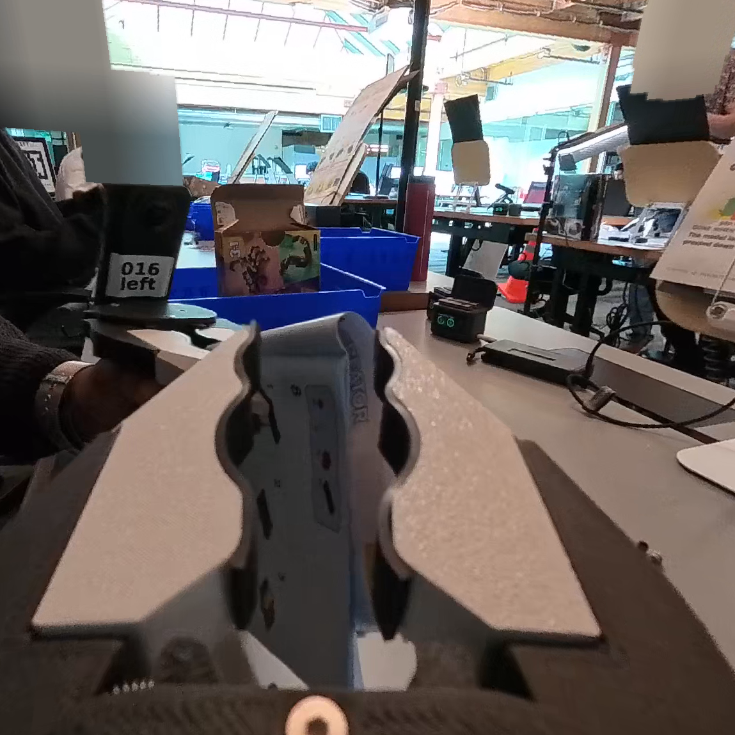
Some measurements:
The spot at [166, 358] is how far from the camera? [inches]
Roughly 9.2 inches.

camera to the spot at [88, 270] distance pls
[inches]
Somewhere near 40.1 inches.

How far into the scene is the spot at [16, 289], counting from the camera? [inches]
I'd say 37.7 inches.

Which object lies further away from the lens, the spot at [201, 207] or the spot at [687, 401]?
The spot at [201, 207] is further away.

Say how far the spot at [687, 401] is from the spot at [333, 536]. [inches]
~23.0 inches

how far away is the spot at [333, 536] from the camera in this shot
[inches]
About 7.3 inches from the camera.

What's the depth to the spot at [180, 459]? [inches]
Somewhere near 3.3 inches.

